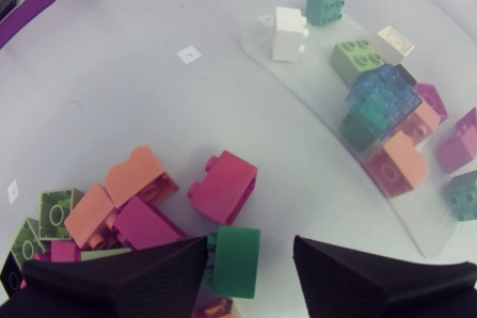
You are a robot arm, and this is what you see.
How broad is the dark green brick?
0.019 m

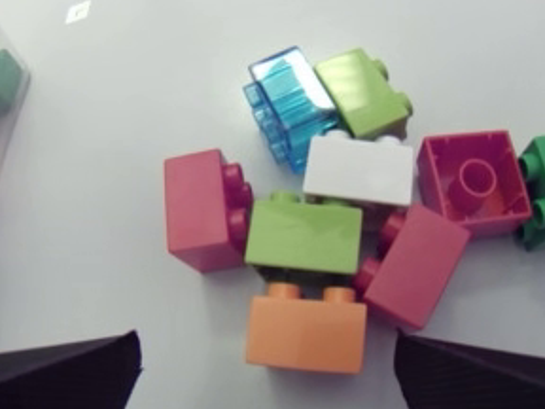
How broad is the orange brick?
0.019 m

